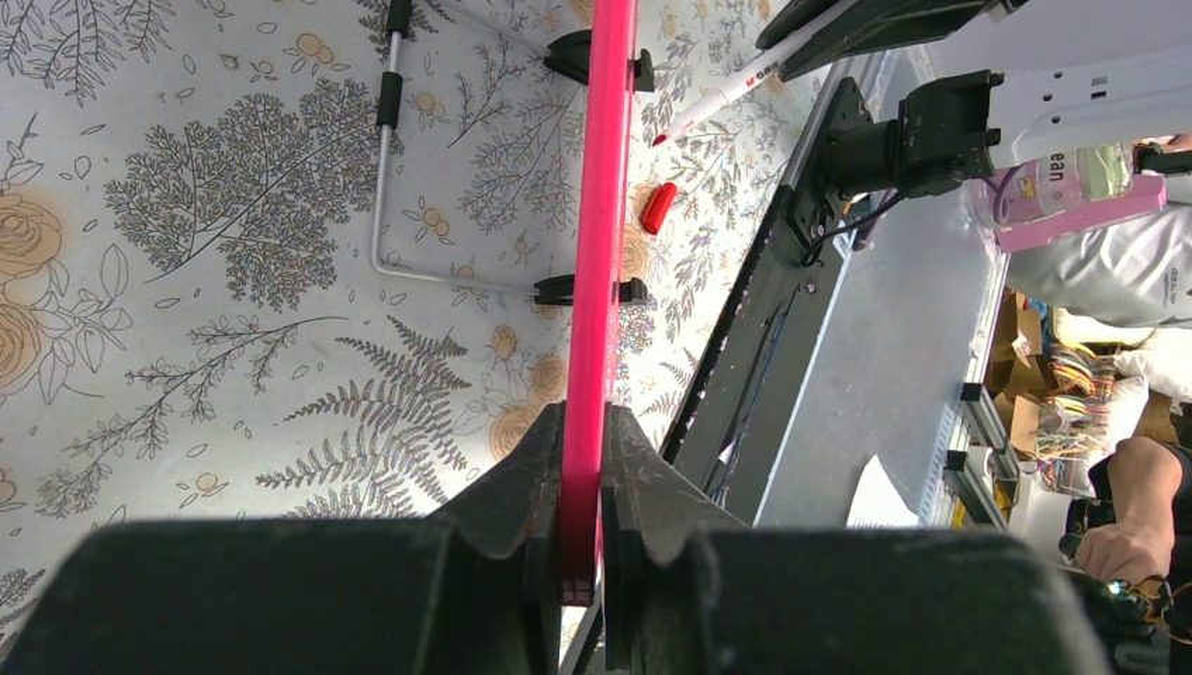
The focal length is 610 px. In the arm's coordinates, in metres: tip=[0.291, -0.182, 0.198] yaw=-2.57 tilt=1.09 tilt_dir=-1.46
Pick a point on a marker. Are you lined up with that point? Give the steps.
Marker: at (763, 66)
Going straight down, the gripper lands at: (341, 395)
Gap right in the image ≈ 0.111 m
Gap up in the image ≈ 0.136 m
Image right, in the arm's axes = (cos(yaw), sin(yaw)) = (cos(-2.57), sin(-2.57)) = (-0.841, -0.541)
Image up, in the arm's axes = (-sin(yaw), cos(yaw)) = (0.541, -0.841)
Move = gap right * image right + gap up * image up = 0.111 * (-0.841, -0.541) + 0.136 * (0.541, -0.841) = (-0.020, -0.174) m
Goal = tip + move = (0.291, -0.182) + (-0.020, -0.174) = (0.271, -0.356) m
Distance to move = sqrt((-0.020)^2 + (-0.174)^2) = 0.175 m
Lined up (within 0.02 m)? 0.175 >= 0.02, so no
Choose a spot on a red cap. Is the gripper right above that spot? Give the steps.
Red cap: at (664, 196)
Going straight down, the gripper lands at: (341, 395)
Gap right in the image ≈ 0.219 m
Gap up in the image ≈ 0.139 m
Image right, in the arm's axes = (cos(yaw), sin(yaw)) = (cos(-2.57), sin(-2.57)) = (-0.841, -0.541)
Image up, in the arm's axes = (-sin(yaw), cos(yaw)) = (0.541, -0.841)
Move = gap right * image right + gap up * image up = 0.219 * (-0.841, -0.541) + 0.139 * (0.541, -0.841) = (-0.109, -0.235) m
Goal = tip + move = (0.291, -0.182) + (-0.109, -0.235) = (0.182, -0.417) m
Distance to move = sqrt((-0.109)^2 + (-0.235)^2) = 0.259 m
Lined up (within 0.02 m)? 0.259 >= 0.02, so no
